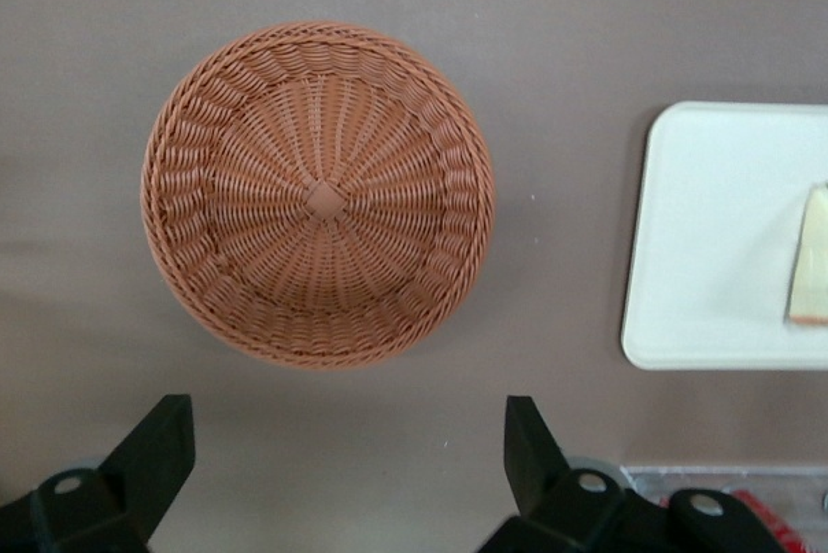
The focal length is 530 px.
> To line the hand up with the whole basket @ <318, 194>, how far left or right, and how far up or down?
Left: 0.053 m / up: 0.034 m
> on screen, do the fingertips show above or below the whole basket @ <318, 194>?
Below
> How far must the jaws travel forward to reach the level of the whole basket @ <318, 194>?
0.329 m
